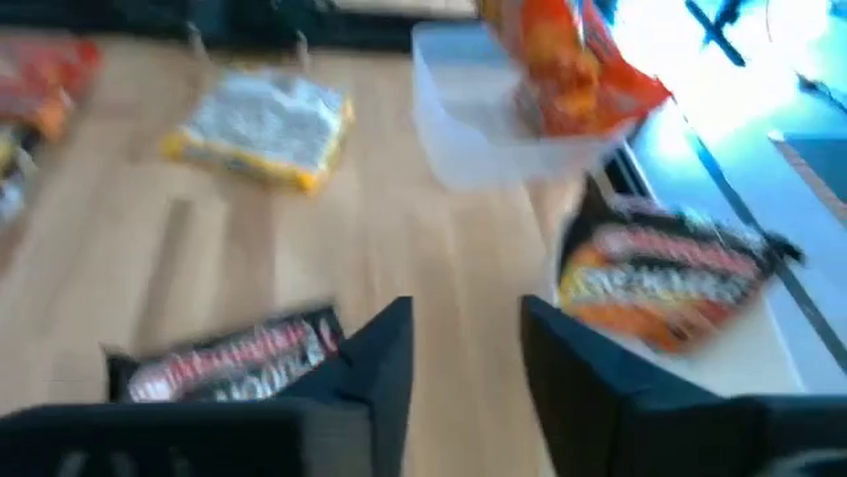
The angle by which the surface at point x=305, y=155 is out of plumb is 70°.
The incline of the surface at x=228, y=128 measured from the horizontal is 24°.
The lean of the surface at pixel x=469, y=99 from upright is 89°.
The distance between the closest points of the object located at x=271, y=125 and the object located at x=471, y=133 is 0.056 meters.
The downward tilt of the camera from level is 54°.
